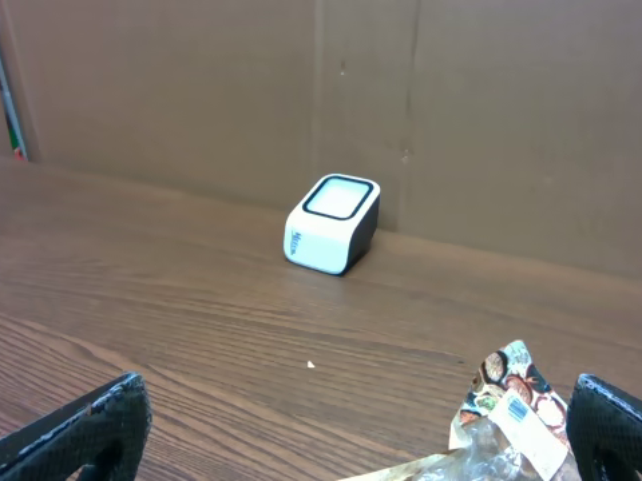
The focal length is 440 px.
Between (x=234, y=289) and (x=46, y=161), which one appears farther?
(x=46, y=161)

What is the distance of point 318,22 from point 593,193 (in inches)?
16.61

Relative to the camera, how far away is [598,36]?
1.485 ft

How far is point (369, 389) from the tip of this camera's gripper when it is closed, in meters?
0.28

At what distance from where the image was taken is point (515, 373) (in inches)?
11.08

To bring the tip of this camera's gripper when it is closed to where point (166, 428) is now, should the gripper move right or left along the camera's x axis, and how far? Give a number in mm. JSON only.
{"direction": "left", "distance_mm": 118}

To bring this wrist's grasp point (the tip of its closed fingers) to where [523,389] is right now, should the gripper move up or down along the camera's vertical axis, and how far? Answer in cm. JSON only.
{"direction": "down", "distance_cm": 6.4}

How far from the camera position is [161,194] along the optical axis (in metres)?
0.78

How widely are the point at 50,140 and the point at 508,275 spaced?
912 millimetres

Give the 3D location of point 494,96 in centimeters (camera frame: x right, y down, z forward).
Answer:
(21.6, -18.0, 52.4)

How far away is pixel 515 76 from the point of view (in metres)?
0.50

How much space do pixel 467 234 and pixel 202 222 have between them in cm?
39.4

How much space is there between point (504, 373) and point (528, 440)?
4.2cm

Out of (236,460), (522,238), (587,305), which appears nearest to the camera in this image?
(236,460)

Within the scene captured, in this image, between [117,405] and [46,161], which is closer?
[117,405]

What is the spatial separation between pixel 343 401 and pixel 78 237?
45.8cm

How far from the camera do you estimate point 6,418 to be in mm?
331

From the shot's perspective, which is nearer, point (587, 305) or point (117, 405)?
point (117, 405)

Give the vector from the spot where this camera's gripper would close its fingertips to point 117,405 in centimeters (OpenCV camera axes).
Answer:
(-4.7, -0.3, -0.8)

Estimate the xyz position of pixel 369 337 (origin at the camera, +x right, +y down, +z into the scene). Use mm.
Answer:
(48, 94, 421)

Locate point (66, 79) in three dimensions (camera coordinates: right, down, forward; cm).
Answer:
(-46.9, -29.8, 83.5)

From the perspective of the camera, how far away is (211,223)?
669 mm

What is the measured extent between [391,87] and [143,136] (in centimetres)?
47.3

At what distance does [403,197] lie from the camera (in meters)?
0.63

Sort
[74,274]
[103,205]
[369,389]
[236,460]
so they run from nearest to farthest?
1. [236,460]
2. [369,389]
3. [74,274]
4. [103,205]

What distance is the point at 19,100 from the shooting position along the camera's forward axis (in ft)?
3.01

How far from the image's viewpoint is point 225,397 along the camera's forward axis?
350 mm
